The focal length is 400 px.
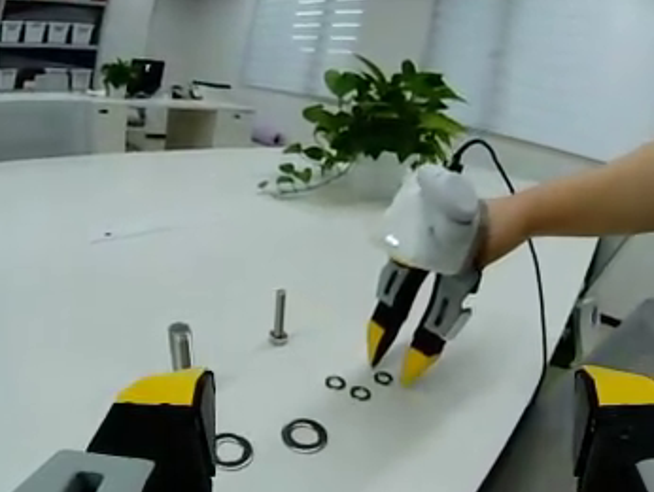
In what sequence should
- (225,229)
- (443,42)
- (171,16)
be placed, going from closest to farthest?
(225,229), (443,42), (171,16)

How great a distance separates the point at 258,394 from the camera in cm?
33.1

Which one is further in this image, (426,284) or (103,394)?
(426,284)

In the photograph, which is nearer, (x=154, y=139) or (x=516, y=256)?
(x=516, y=256)

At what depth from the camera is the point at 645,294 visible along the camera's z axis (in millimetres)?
1740

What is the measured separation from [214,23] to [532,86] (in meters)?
4.099

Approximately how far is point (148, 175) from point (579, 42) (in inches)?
92.85

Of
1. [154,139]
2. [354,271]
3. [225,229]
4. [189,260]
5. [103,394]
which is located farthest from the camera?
[154,139]

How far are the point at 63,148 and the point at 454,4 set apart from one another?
2529 millimetres

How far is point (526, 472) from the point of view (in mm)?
266

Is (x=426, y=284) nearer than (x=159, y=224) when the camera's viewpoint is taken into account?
Yes

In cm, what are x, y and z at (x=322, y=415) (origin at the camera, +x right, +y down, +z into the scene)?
(-0.7, 14.3, 31.7)

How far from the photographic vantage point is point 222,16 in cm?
432.5

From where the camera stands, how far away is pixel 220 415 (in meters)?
0.299

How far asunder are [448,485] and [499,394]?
0.137 meters

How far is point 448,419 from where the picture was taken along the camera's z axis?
12.72 inches

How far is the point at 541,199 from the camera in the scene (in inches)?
11.49

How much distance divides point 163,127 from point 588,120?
3.620m

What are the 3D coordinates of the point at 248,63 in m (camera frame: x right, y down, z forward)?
(-0.915, -1.965, 4.019)

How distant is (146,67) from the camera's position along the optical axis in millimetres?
3230

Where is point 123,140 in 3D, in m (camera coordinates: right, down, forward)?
(-1.518, -0.715, 2.601)

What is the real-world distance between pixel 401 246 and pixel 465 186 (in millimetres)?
62

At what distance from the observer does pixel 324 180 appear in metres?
1.036
